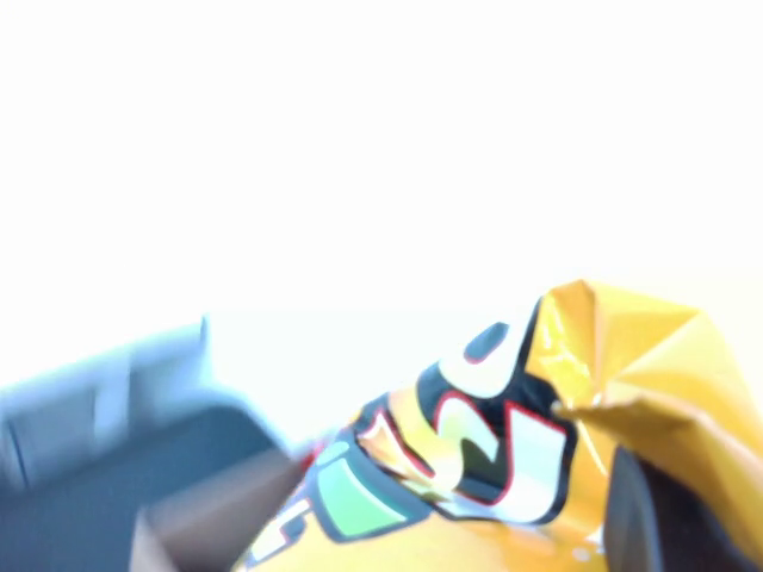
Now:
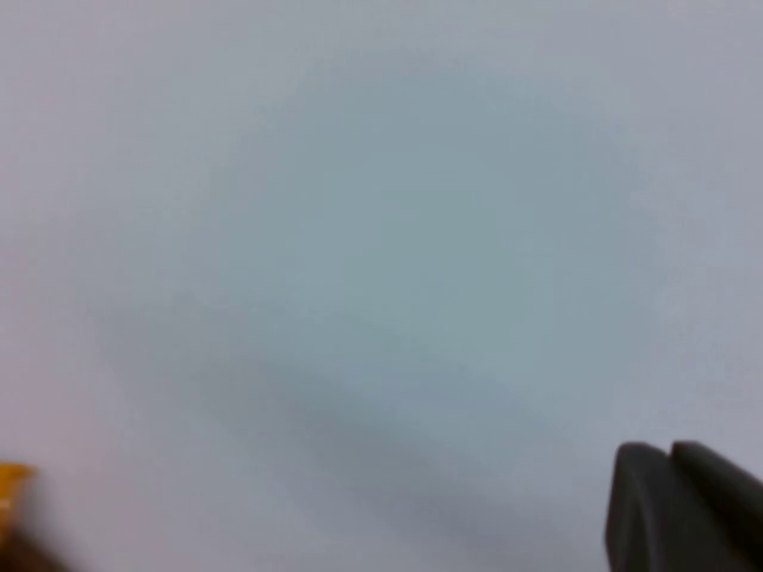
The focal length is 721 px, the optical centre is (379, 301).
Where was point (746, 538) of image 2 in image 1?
on the gripper
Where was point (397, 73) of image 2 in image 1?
out of view
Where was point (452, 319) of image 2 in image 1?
out of view
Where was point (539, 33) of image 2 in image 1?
out of view
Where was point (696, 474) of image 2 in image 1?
on the gripper
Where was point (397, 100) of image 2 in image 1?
out of view
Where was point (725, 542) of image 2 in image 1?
on the gripper
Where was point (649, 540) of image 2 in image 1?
on the gripper
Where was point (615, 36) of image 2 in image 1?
out of view
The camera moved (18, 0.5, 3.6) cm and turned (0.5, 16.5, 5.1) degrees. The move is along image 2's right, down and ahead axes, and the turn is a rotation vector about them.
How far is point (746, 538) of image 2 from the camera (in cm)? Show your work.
In image 1: it moves with the camera, so can't triangulate
Estimated depth ≈ 8.9 cm
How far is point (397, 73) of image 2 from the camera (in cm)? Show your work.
In image 1: out of view, so can't triangulate
Estimated depth ≈ 28.1 cm
